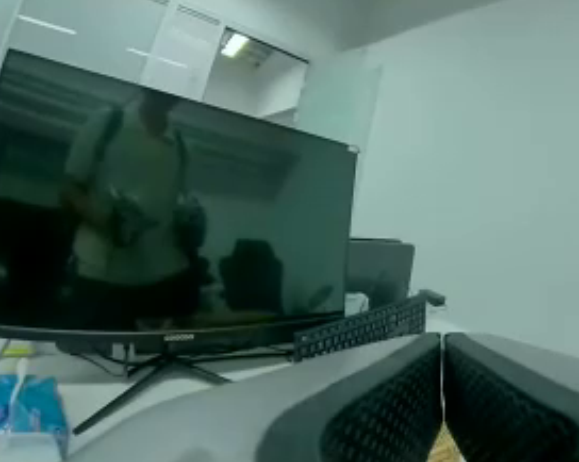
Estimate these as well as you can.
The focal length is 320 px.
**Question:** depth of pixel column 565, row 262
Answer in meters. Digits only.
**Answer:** 1.050

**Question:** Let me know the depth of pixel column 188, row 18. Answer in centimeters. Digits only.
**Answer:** 260.7

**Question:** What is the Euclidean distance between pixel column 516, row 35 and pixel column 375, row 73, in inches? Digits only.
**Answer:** 53.7

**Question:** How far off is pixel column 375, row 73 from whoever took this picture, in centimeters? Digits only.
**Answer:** 253.9

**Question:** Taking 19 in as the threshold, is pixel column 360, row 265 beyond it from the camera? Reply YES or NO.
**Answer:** YES.

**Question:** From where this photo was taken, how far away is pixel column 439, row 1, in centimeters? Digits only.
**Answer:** 207.1

